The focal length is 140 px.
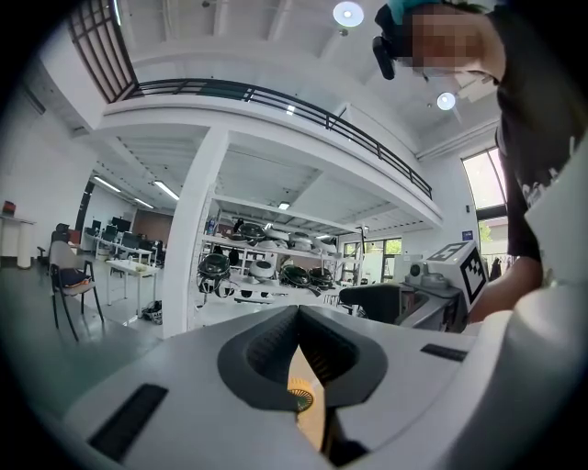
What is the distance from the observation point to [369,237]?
5.393 meters

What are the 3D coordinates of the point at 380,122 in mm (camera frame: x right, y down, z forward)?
(2384, -3128, 2842)

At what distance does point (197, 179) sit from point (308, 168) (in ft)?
5.670

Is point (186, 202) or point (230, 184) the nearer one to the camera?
point (186, 202)

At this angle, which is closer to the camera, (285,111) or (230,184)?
(285,111)

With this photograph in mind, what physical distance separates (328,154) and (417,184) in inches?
130.76

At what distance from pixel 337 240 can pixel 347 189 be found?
3.703ft

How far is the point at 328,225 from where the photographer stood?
1.826 m

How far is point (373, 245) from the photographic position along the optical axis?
5436 millimetres

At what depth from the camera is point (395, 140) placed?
3170 millimetres

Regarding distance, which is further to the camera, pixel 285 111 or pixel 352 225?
pixel 352 225

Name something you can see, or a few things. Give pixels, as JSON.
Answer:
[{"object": "fan", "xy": [300, 397]}]

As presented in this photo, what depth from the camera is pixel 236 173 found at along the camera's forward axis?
255.0 centimetres

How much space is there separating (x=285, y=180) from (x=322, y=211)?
177.7 cm

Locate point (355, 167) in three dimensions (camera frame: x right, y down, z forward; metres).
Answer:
(0.880, -0.989, 1.813)

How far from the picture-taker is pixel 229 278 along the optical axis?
1.394m

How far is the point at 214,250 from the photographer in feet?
5.651

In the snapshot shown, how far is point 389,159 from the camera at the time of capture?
2.514 metres
